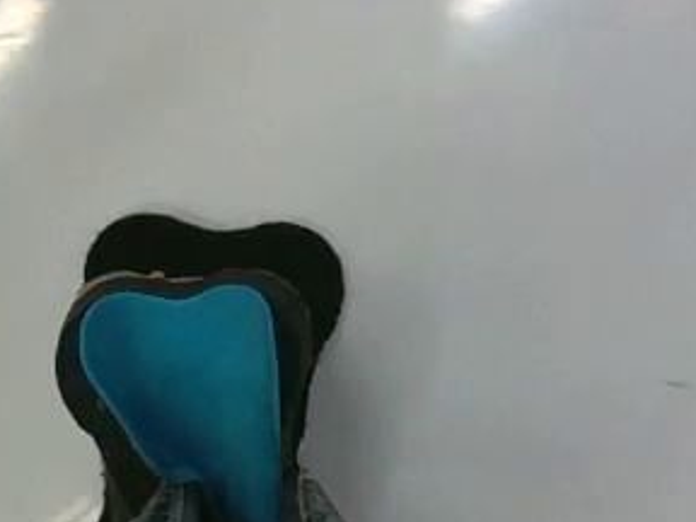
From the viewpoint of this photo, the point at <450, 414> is 0.161 m away.
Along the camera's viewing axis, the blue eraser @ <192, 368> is 0.136 m out.
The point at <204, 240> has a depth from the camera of 0.153 m.
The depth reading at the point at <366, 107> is 0.151 m.
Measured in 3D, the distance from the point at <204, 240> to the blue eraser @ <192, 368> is 0.024 m.
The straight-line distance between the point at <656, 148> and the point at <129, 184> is 0.075 m.
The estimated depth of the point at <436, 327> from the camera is 0.158 m.
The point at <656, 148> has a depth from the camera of 0.154 m.
